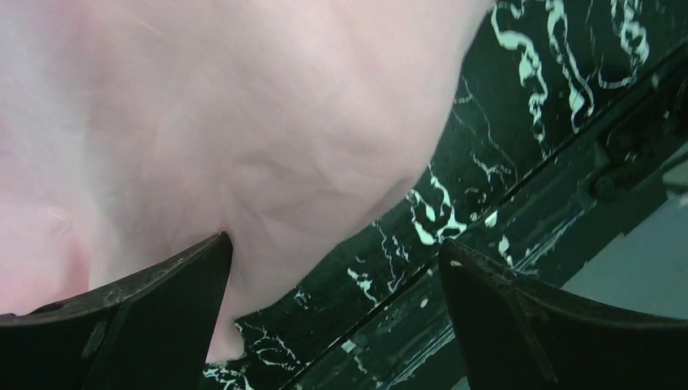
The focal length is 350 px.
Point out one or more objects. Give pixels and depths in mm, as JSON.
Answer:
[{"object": "pink cloth", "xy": [243, 138], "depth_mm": 163}]

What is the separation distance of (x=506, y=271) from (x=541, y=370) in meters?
0.031

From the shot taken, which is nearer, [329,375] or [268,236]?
[268,236]

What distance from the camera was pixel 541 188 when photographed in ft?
1.026

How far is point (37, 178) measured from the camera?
0.168 metres

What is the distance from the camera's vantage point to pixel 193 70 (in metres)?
0.161

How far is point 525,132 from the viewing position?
29.5cm

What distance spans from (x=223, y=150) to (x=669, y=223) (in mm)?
459

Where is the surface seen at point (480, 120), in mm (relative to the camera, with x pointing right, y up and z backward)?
(115, 63, -281)

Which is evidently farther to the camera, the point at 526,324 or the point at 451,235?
the point at 451,235

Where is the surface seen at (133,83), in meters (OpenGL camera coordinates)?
(-0.096, 0.054, -0.163)

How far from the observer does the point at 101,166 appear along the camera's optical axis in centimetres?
16.9

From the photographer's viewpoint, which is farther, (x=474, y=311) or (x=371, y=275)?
(x=371, y=275)

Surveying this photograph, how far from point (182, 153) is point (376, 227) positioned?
0.157 metres

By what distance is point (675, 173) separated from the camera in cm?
35.2

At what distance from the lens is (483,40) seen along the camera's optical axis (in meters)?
0.266

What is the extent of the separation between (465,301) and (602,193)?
1.003ft

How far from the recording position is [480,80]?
273 mm
